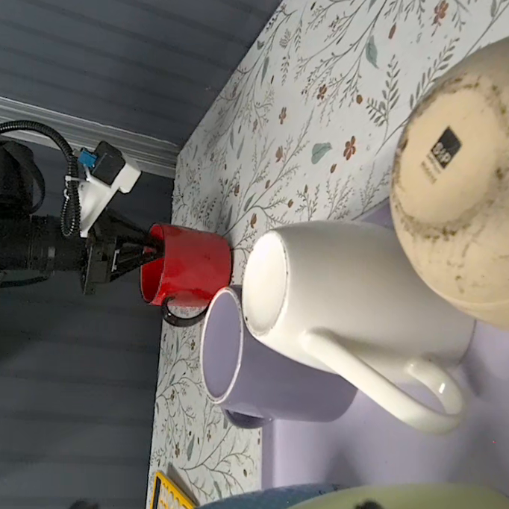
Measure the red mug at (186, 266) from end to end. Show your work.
Physical span ≈ 8.9 cm
Endpoints: (178, 308), (195, 229)
Apparent span = sqrt((195 - 178)^2 + (308 - 229)^2) = 81 px
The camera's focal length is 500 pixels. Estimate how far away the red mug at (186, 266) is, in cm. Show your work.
Depth = focal length * physical span / apparent span = 500 * 8.9 / 81 = 54.9 cm
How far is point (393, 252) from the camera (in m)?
0.253
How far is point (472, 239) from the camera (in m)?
0.159
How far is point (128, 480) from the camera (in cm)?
80.8
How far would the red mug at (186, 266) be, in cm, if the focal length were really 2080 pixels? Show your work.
Depth = focal length * physical span / apparent span = 2080 * 8.9 / 81 = 228.5 cm
